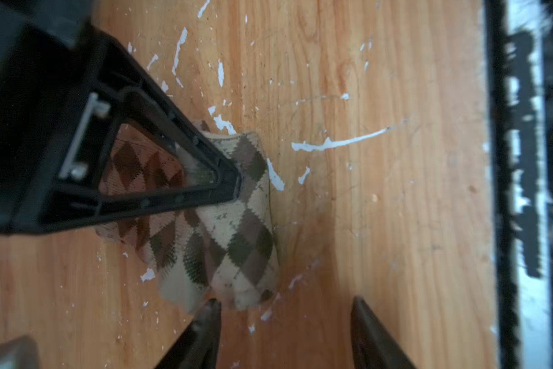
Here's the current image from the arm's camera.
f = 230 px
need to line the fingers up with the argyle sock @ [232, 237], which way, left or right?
Left.
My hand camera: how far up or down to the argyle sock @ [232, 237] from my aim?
Up by 0.9 cm.
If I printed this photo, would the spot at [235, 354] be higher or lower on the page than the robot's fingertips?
Lower.
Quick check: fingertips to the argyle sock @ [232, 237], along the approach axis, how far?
Approx. 3.3 cm.
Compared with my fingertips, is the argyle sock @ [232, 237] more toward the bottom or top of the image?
Top.
